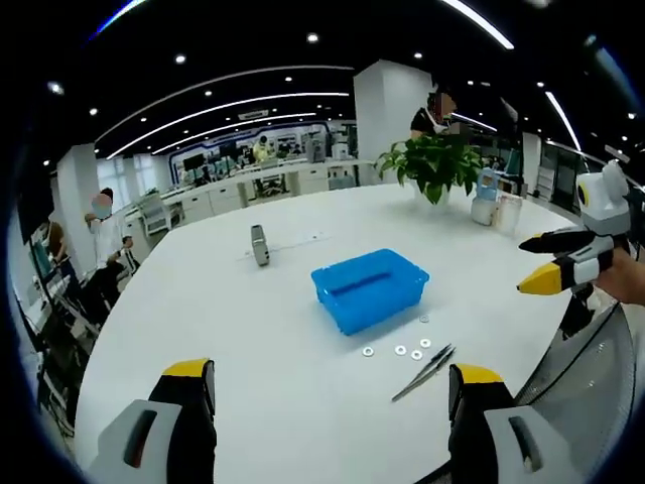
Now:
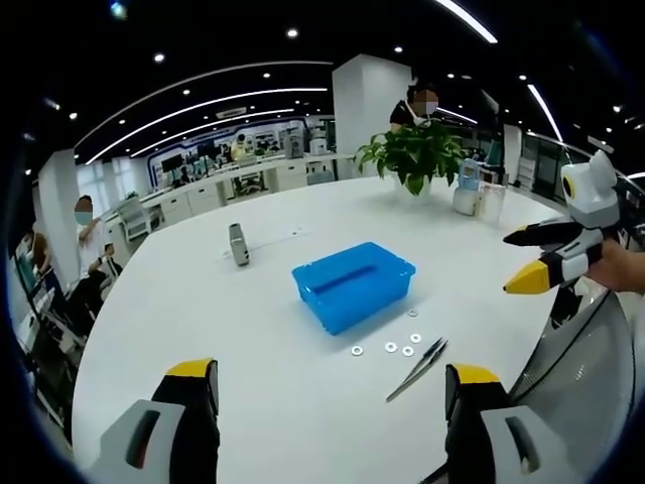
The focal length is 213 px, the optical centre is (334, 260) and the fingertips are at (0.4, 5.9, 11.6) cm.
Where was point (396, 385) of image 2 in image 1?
[403, 386]
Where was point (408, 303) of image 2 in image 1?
[421, 309]
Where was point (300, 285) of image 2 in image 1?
[318, 287]
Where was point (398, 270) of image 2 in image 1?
[413, 277]
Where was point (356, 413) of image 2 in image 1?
[363, 413]
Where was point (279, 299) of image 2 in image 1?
[296, 301]
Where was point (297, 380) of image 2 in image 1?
[309, 378]
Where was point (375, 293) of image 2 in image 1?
[389, 298]
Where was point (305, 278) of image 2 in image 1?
[323, 281]
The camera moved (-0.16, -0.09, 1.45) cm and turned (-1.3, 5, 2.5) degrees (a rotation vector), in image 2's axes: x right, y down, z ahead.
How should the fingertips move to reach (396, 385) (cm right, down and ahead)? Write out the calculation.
In image 1: (403, 386)
Lens distortion: too large to triangulate
Depth by eye ≈ 21.7 cm
Right of the camera ≈ 7.5 cm
Down from the camera ≈ 15.1 cm
Offset = (right, down, depth) - fingertips = (7.5, 15.1, 21.7) - (0.4, 5.9, 11.6) = (7.1, 9.2, 10.1) cm
Is that point where the fingertips would close? no
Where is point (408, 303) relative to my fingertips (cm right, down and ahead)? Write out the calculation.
In image 1: (421, 309)
Lens distortion: small
Corrected for the turn = (421, 309) rotated by (1.3, -5, -2.5) degrees = (402, 299)
Disparity in x = 402 - 408 = -6 px, too small to triangulate
Depth by eye ≈ 33.6 cm
Right of the camera ≈ 12.3 cm
Down from the camera ≈ 7.1 cm
Offset = (right, down, depth) - fingertips = (12.3, 7.1, 33.6) - (0.4, 5.9, 11.6) = (11.9, 1.2, 22.0) cm
Is that point where the fingertips would close? no
